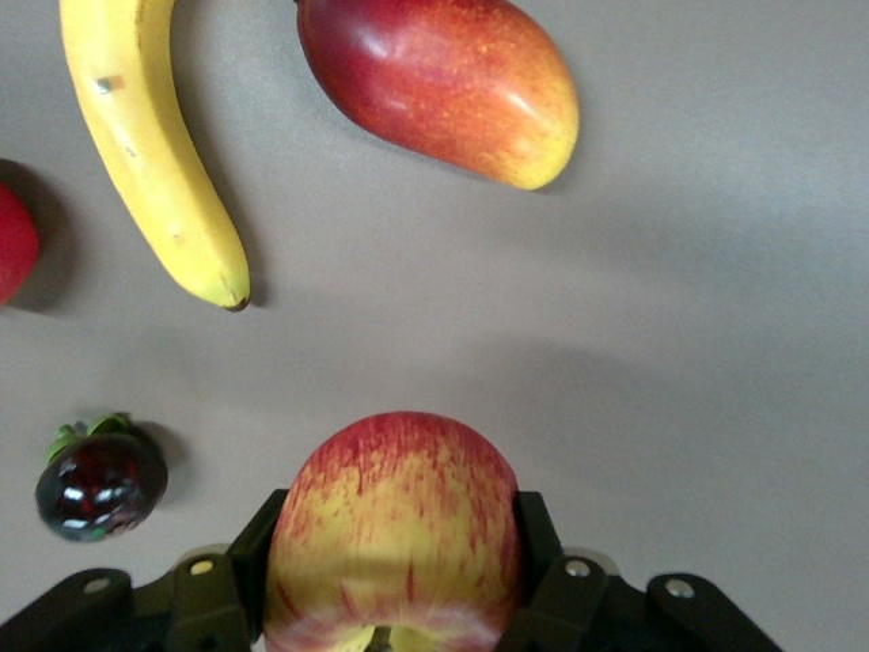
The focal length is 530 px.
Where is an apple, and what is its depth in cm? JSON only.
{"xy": [394, 553], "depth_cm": 11.1}
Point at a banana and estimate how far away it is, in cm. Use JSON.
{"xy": [116, 40], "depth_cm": 21.2}
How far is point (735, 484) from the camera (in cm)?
28.9
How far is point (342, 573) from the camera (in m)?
0.11
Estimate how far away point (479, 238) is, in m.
0.26
